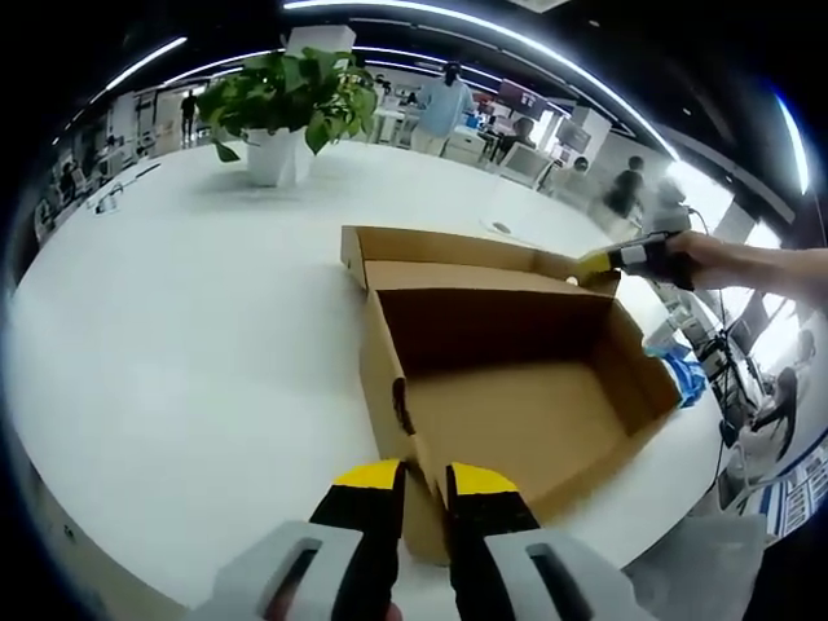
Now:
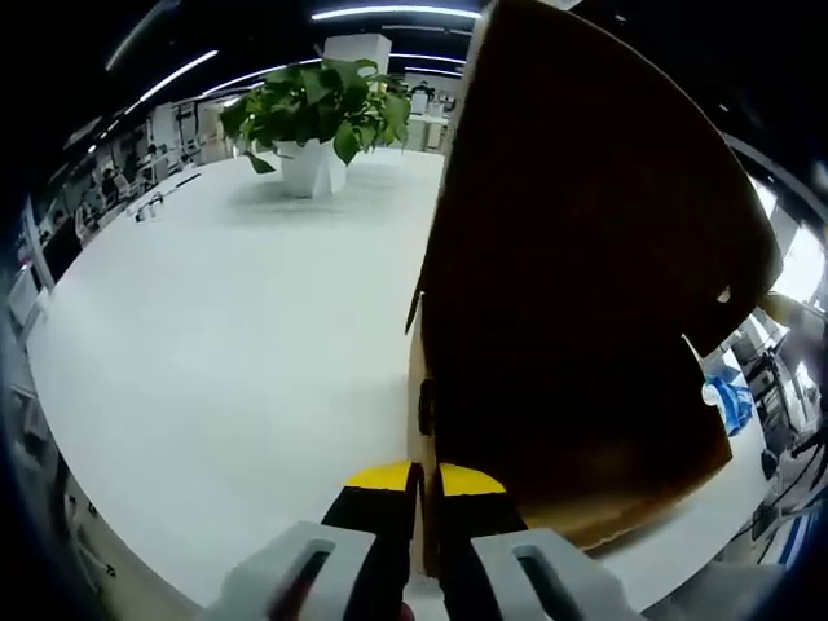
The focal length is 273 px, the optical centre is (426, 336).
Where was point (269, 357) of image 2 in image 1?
[248, 342]
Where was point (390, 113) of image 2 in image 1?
[357, 105]
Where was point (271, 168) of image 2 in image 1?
[236, 157]
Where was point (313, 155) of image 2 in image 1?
[281, 144]
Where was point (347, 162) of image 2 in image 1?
[315, 152]
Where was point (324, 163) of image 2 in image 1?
[291, 153]
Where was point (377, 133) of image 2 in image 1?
[344, 125]
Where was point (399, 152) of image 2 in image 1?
[361, 144]
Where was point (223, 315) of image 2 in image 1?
[195, 302]
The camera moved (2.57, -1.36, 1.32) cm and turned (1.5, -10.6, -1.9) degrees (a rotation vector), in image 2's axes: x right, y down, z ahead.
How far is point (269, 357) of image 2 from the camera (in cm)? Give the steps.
In image 1: (248, 342)
Lens distortion: too large to triangulate
Estimated depth: about 22.4 cm
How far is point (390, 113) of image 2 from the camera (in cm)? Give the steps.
In image 1: (357, 105)
Lens distortion: too large to triangulate
Estimated depth: about 37.1 cm
